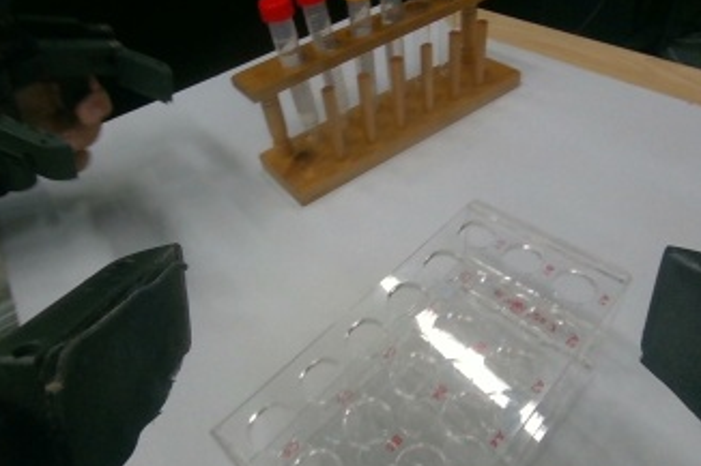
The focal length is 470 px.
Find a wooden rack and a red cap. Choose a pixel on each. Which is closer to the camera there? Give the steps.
Wooden rack: pixel (396, 114), depth ≈ 37.4 cm
Red cap: pixel (278, 7), depth ≈ 30.3 cm
Comparison: 30.3 < 37.4
Answer: red cap
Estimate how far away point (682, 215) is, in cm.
30.0
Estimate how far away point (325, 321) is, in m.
0.277
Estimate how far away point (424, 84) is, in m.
0.376
